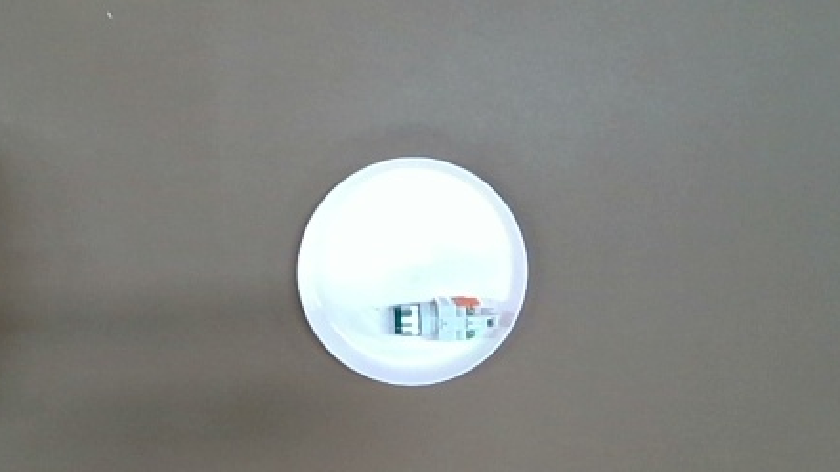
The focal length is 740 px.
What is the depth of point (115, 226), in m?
0.615
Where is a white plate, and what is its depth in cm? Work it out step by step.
Position in the image: (411, 230)
Endpoints: (412, 157), (412, 385)
Span in the image = 385 − 157 = 228 px
True span ≈ 18.5 cm
Depth = focal length × true span ÷ span in the image = 740 × 18.5 ÷ 228 = 60.0 cm
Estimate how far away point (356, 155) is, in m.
0.601
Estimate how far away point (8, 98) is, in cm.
60.5
